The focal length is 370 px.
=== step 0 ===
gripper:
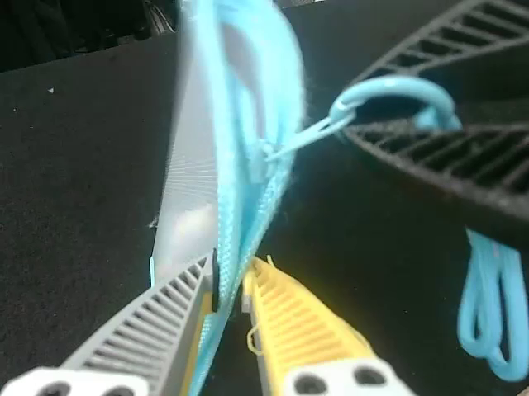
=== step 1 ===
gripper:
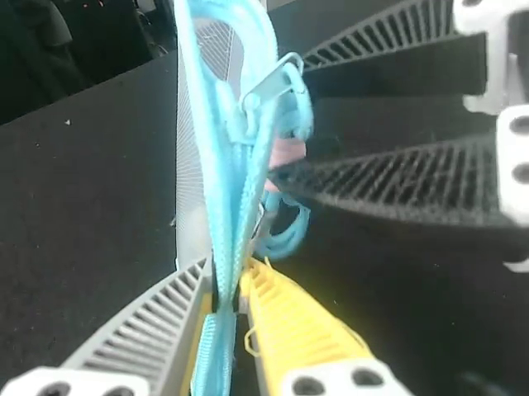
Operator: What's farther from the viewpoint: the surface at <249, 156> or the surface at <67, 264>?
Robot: surface at <67, 264>
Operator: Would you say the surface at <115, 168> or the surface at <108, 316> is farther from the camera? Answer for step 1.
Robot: surface at <115, 168>
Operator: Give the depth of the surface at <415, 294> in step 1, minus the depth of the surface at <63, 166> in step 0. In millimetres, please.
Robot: -96
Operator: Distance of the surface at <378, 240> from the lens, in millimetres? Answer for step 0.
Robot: 329
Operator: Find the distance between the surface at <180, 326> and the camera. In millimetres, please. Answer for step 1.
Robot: 93
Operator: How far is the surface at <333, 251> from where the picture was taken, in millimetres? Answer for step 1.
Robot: 305
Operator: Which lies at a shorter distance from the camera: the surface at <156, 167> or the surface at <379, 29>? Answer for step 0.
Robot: surface at <156, 167>
